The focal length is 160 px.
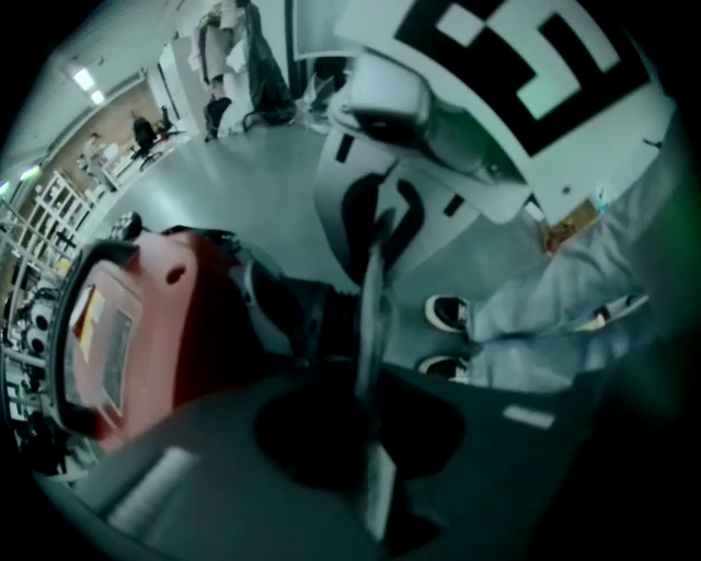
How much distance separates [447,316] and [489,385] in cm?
24.1

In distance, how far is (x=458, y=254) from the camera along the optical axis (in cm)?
65.3

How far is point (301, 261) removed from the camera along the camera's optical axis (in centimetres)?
60.6

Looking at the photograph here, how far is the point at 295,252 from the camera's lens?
620 millimetres

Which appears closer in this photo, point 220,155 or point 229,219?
point 229,219

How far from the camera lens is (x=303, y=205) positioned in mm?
721

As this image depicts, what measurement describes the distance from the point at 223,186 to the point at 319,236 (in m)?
0.766

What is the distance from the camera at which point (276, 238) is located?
25.34 inches

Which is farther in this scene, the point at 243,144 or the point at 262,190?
the point at 243,144

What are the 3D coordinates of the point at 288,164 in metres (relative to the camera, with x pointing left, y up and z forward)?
(0.388, 0.721, 0.863)

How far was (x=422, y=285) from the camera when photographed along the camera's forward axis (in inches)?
22.61

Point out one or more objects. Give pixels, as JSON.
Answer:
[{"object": "marker cube", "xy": [527, 66]}, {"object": "pale label", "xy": [115, 356]}]

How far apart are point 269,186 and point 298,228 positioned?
37.7 cm

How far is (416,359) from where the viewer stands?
0.464 metres

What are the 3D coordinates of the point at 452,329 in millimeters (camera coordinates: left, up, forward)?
(-333, -158, 482)

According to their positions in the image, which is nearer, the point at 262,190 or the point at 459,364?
the point at 459,364

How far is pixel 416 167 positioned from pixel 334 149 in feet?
0.138

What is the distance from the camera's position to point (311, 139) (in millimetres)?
1009
